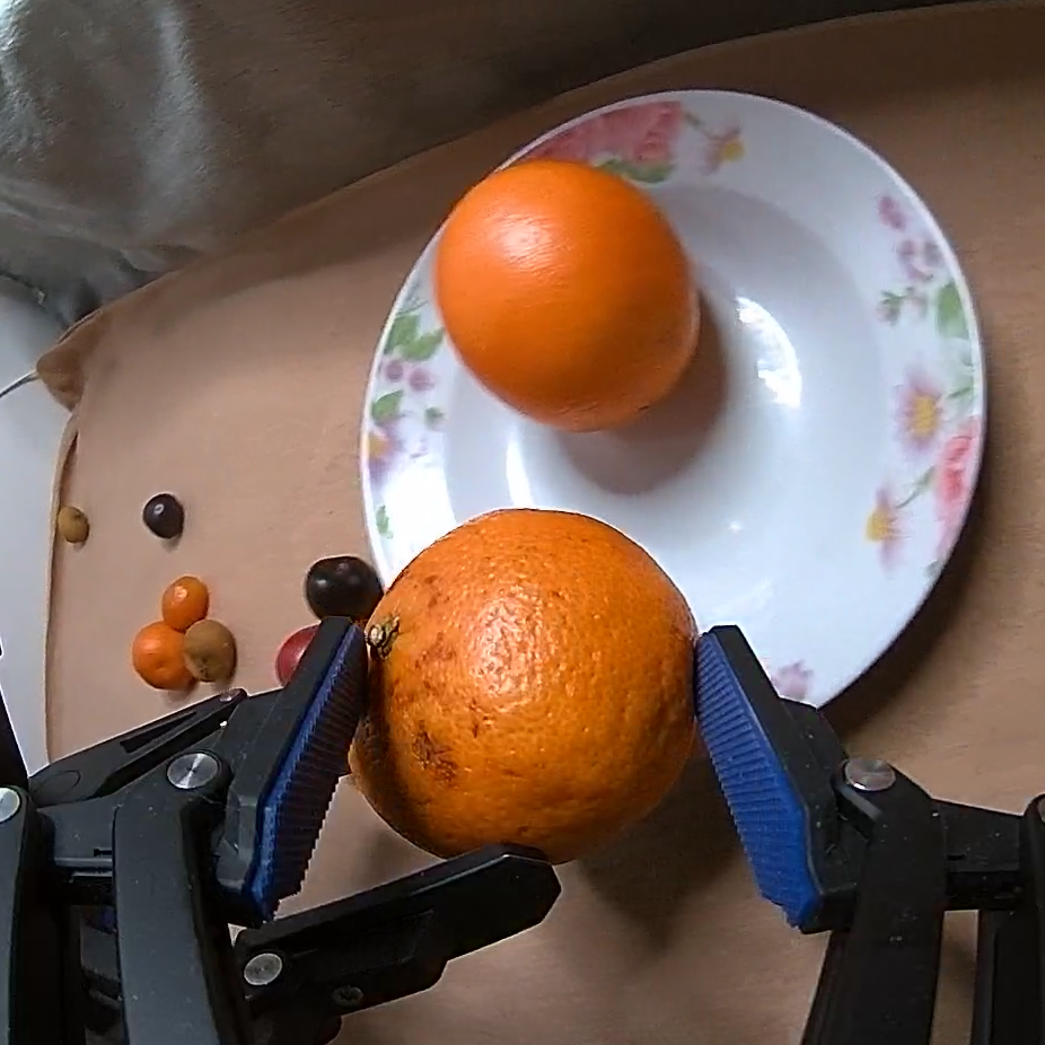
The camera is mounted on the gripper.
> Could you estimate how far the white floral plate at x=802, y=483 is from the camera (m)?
0.159 m
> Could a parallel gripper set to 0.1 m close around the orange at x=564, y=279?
Yes
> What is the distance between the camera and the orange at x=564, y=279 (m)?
0.149 m
